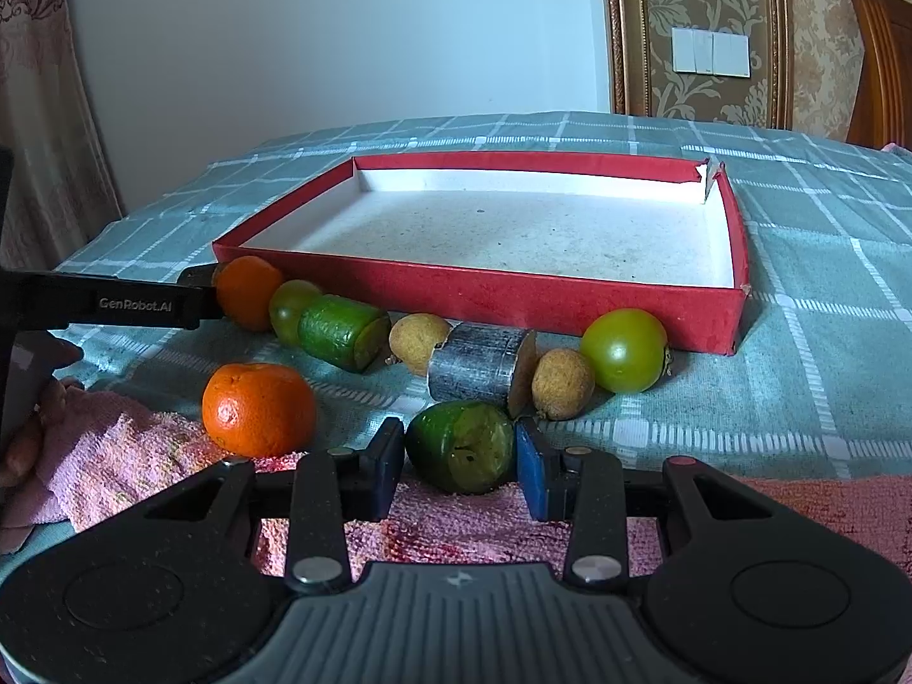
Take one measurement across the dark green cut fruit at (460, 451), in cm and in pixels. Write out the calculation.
Actual size ≈ 2.7 cm
Edge pixels: (460, 400), (460, 494)
Apparent size = 494 − 400 = 94 px
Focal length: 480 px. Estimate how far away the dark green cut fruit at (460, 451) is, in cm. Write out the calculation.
Depth = focal length × actual size ÷ apparent size = 480 × 2.7 ÷ 94 = 13.8 cm
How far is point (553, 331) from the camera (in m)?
0.222
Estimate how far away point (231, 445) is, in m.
0.157
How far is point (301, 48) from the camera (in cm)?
86.5
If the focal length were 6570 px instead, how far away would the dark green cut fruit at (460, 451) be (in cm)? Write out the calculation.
Depth = focal length × actual size ÷ apparent size = 6570 × 2.7 ÷ 94 = 188.7 cm
